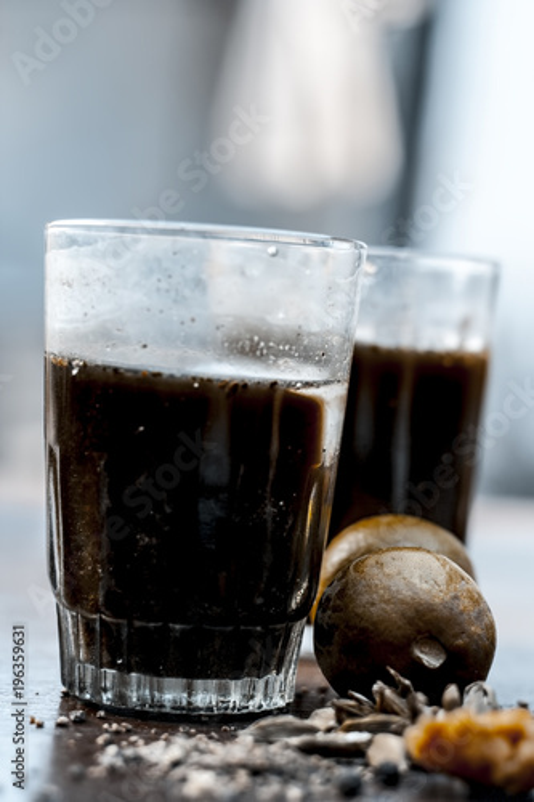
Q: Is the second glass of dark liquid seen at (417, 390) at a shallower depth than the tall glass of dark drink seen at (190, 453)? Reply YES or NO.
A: NO
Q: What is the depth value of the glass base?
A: around 0.422 meters
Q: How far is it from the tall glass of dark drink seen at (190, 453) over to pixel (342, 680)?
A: around 0.065 meters
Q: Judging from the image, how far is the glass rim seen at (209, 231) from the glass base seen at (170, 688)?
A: around 0.101 meters
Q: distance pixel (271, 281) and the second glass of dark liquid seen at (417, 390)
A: around 0.121 meters
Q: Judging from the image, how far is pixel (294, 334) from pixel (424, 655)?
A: around 0.077 meters
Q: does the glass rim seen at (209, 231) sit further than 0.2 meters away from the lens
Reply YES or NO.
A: YES
